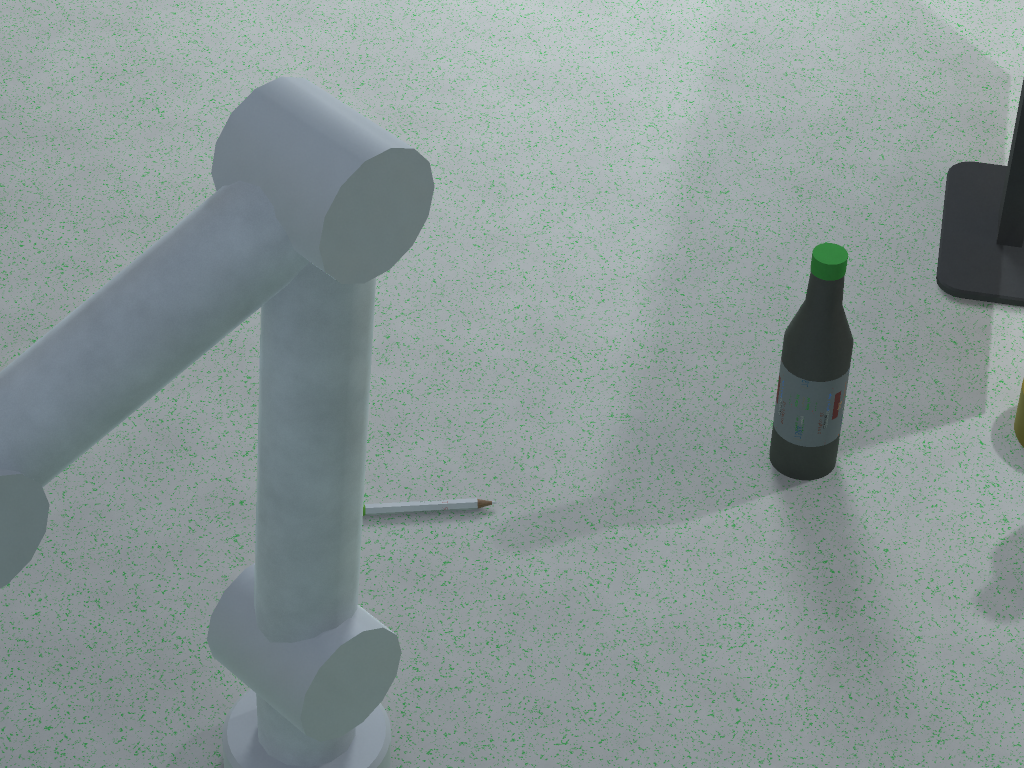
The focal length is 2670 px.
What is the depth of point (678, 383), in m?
2.467
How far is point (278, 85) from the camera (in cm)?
175.8
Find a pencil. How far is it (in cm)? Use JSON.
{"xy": [425, 506], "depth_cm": 231.8}
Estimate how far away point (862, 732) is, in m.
2.145
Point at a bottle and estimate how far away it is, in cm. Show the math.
Pixel: (814, 373)
Edge pixels: (781, 356), (849, 366)
Apparent span = sqrt((849 - 781)**2 + (366 - 356)**2) = 69 px
True span ~ 5.9 cm
Distance = focal length * true span / apparent span = 2670 * 5.9 / 69 = 228.3 cm
